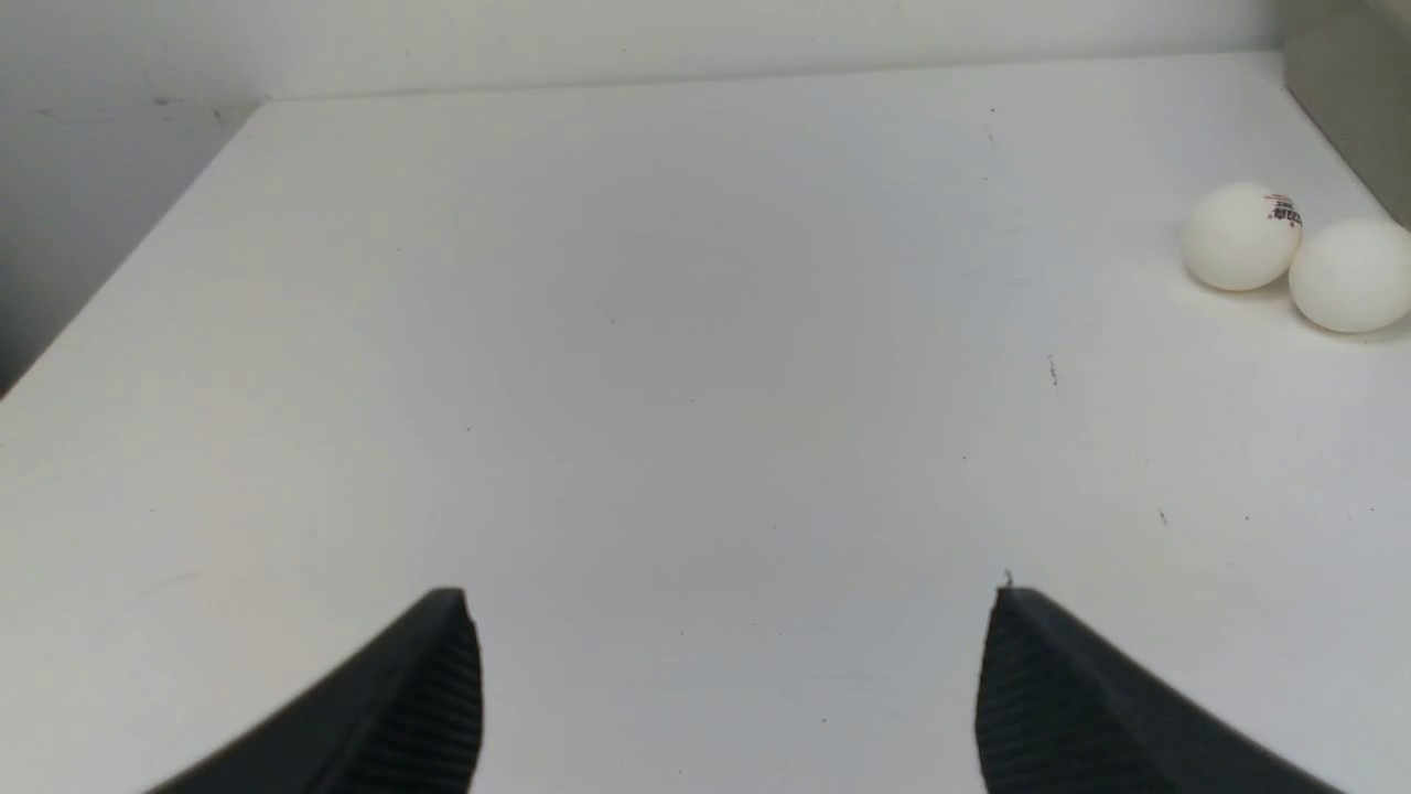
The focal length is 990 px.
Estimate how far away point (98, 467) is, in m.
0.339
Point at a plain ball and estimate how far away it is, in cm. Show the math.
Position in the image: (1352, 276)
Opposite edges: (1349, 218), (1349, 332)
Size in the image = 332 - 218 = 114 px
True size ~ 3.9 cm
Depth = focal length * true size / size in the image = 990 * 3.9 / 114 = 33.9 cm
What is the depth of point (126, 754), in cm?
25.7
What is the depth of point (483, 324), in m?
0.389
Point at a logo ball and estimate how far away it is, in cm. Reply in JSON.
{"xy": [1242, 237], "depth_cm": 35.8}
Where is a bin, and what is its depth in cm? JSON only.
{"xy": [1352, 100], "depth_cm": 42.2}
